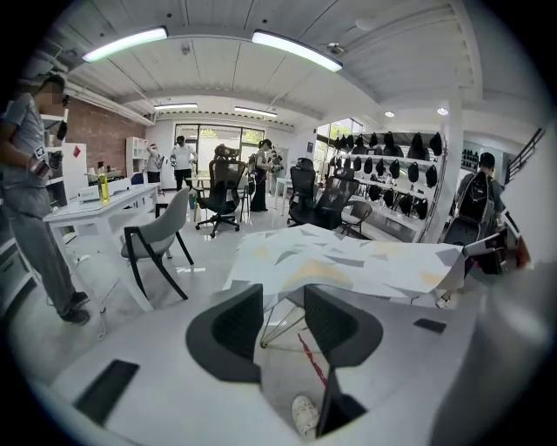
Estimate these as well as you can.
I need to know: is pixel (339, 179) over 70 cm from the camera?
yes

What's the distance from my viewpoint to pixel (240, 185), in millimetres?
Close to 2244 mm.

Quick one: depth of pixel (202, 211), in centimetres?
Roughly 249.9 cm.

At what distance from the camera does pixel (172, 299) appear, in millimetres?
It's 750 mm away.

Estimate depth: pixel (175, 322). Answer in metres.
It's 0.598 m away.

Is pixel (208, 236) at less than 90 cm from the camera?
no

